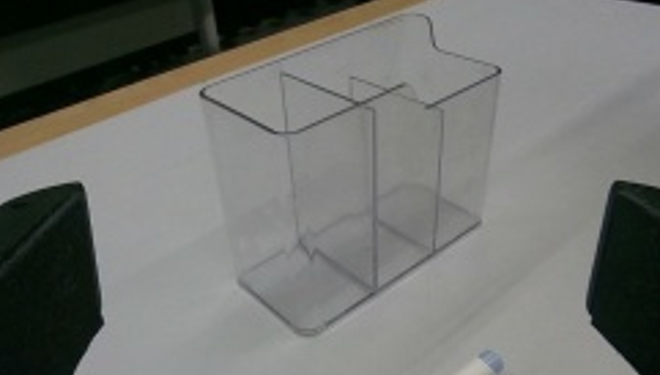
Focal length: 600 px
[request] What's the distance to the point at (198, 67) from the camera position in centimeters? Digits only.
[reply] 60.8
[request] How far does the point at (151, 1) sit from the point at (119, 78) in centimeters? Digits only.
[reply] 54.4
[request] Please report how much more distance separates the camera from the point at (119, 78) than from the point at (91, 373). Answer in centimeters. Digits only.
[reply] 204.7
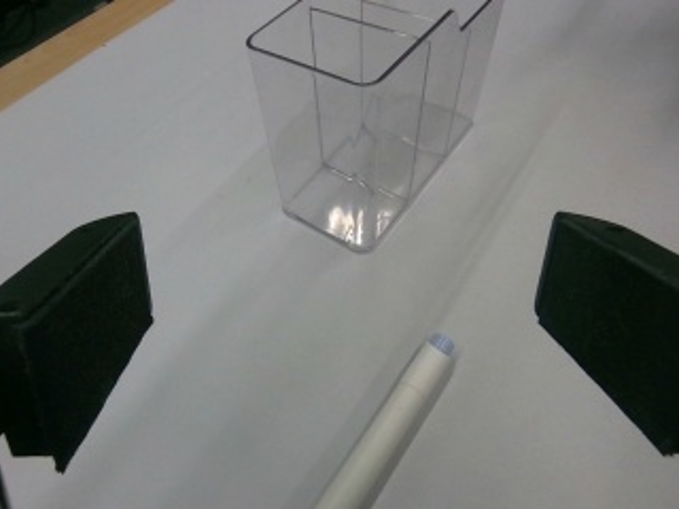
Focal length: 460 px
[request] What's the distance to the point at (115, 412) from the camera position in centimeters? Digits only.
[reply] 20.4
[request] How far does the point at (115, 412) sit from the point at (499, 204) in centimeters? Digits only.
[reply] 22.4
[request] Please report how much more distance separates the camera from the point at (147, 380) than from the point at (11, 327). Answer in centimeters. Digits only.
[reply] 15.4
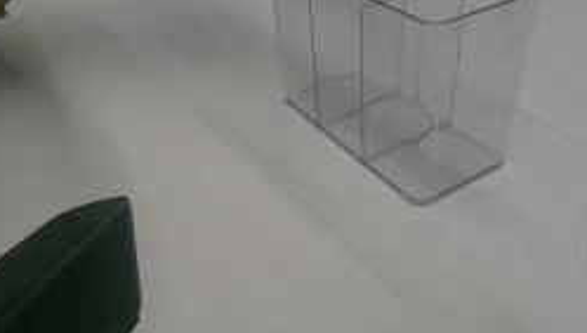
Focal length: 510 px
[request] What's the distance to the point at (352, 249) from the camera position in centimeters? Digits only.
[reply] 21.6
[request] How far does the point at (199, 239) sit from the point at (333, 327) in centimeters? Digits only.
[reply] 7.4
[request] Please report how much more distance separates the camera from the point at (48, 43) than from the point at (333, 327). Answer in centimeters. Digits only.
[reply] 23.0
